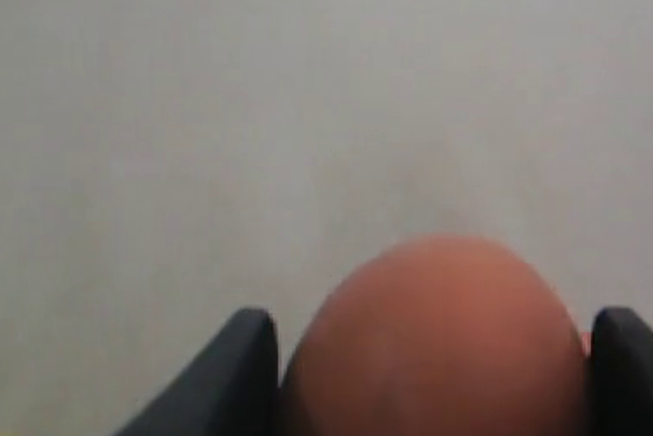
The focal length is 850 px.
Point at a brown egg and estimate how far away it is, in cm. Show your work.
Pixel: (432, 431)
Edge pixels: (280, 416), (586, 416)
Apparent size = 586 - 280 = 306 px
Actual size ≈ 3.8 cm
Distance from the camera = focal length * actual size / apparent size = 850 * 3.8 / 306 = 10.6 cm
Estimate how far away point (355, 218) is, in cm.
35.3
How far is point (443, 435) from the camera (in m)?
0.10
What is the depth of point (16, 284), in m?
0.30
